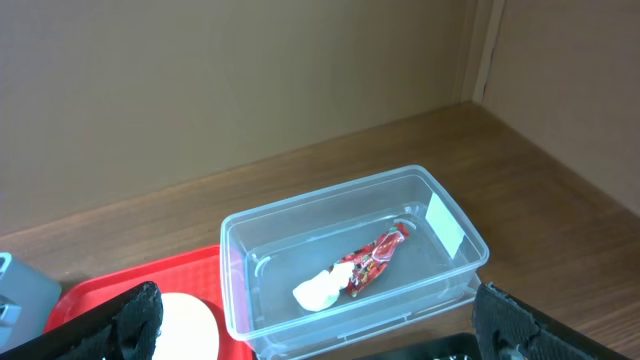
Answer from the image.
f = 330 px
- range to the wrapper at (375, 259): 48 centimetres.
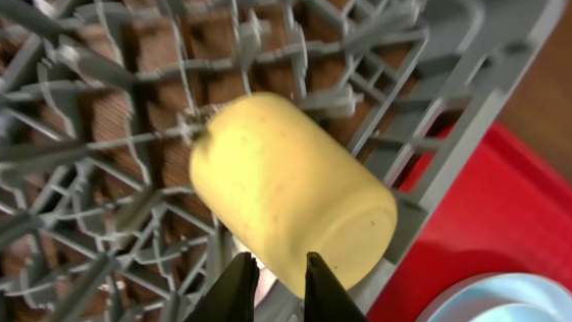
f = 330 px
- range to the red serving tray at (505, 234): 28 centimetres.
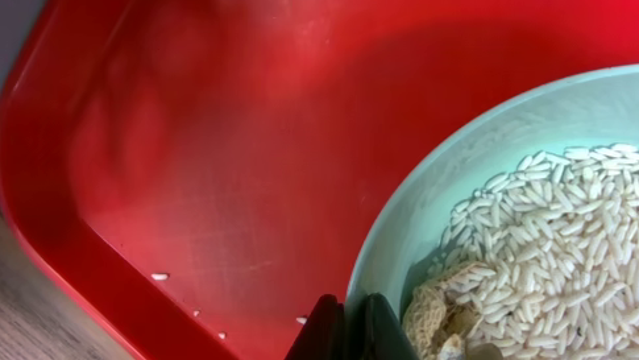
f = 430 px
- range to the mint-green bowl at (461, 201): 11 centimetres.
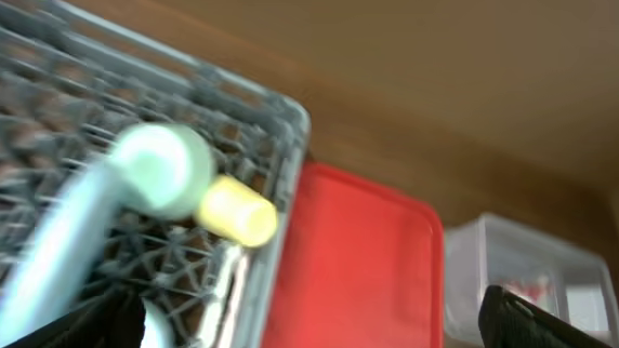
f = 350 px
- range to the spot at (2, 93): 43 centimetres.
